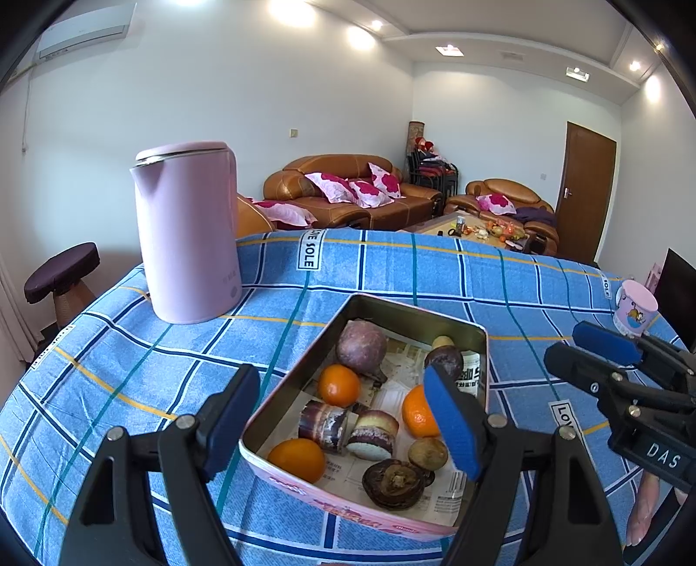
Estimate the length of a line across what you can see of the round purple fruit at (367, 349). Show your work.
True size ≈ 4.3 cm
Edges: (338, 339), (385, 355)
Apparent size = √((385 − 338)² + (355 − 339)²) = 50 px
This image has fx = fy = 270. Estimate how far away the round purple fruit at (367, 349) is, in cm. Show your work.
Depth = focal length × true size / apparent size = 270 × 4.3 / 50 = 23.2 cm
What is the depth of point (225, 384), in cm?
22.3
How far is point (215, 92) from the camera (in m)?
1.516
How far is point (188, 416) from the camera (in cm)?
7.2
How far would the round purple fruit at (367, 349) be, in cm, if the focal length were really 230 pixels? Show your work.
Depth = focal length × true size / apparent size = 230 × 4.3 / 50 = 19.8 cm
